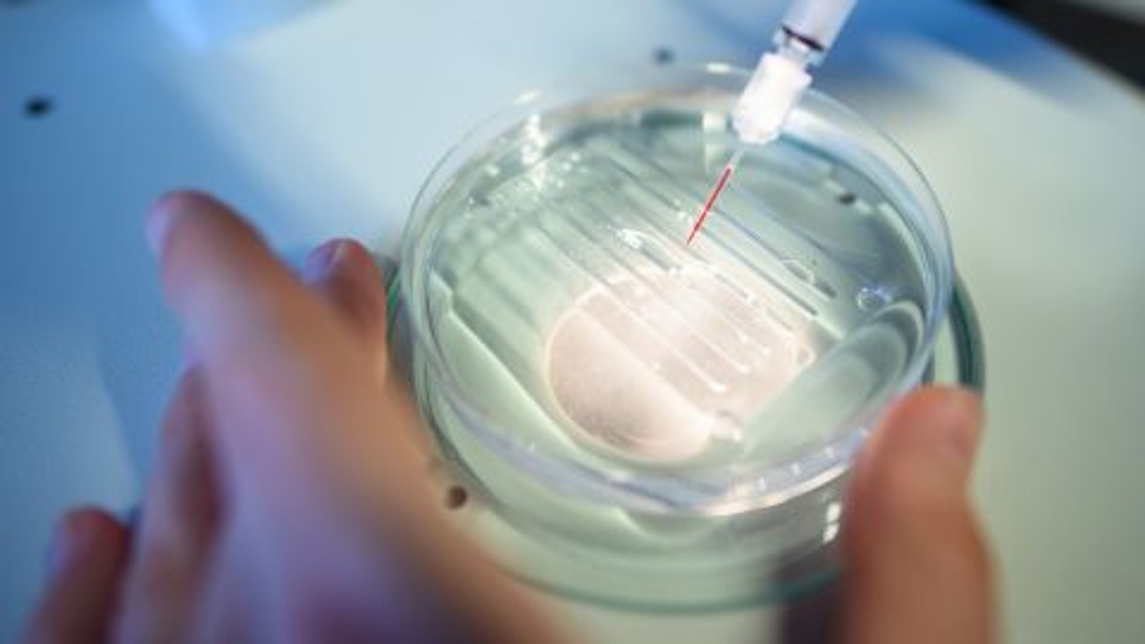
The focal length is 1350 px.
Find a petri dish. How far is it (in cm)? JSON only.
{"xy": [669, 332], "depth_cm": 21.2}
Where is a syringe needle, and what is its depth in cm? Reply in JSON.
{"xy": [716, 192], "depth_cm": 23.1}
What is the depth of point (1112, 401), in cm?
20.2
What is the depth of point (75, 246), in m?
0.230
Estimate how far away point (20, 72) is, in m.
0.262
